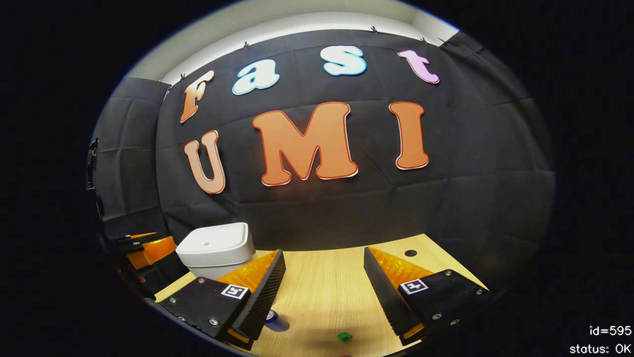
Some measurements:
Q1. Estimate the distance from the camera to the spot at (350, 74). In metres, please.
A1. I'd estimate 0.529 m.

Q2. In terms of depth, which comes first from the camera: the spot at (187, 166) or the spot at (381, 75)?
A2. Closer: the spot at (381, 75)

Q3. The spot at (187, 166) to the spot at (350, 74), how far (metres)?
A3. Roughly 0.979 m.

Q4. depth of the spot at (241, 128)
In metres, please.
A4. It's 0.618 m away.

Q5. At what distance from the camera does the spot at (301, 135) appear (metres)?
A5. I'd estimate 0.616 m.

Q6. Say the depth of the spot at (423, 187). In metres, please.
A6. 0.631 m, roughly.

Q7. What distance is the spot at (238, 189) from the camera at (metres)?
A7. Looks like 0.689 m.

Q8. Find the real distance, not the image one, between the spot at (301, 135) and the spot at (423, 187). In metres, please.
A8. My estimate is 0.608 m.

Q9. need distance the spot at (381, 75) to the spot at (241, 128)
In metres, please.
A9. Just about 0.684 m.

